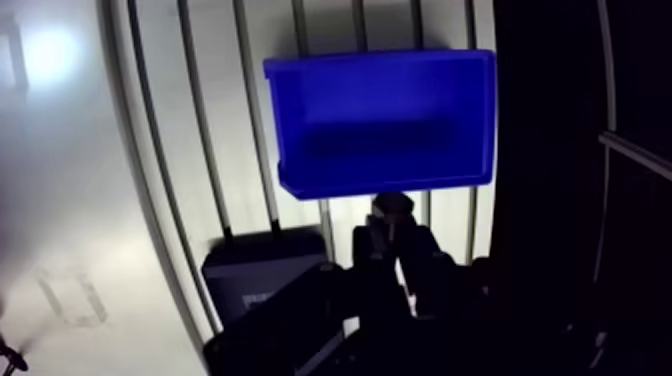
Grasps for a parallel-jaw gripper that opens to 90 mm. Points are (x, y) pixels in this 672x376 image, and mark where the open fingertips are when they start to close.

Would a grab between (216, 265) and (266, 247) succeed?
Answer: No

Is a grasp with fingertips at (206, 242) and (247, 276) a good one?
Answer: Yes

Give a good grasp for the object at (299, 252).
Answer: [[218, 238], [262, 274]]

